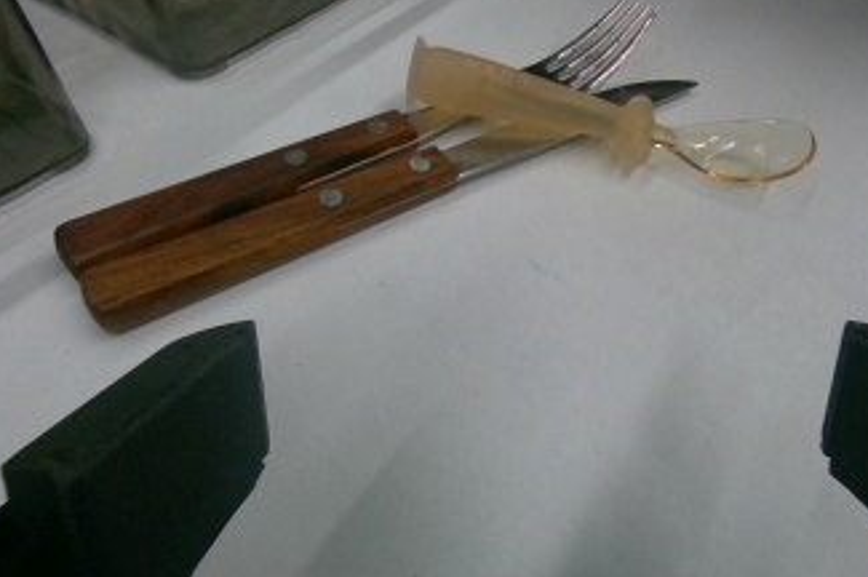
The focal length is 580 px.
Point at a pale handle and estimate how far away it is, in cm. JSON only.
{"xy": [474, 86], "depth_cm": 17.6}
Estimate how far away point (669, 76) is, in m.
0.225
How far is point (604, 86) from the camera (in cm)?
21.5
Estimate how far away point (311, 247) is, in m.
0.151
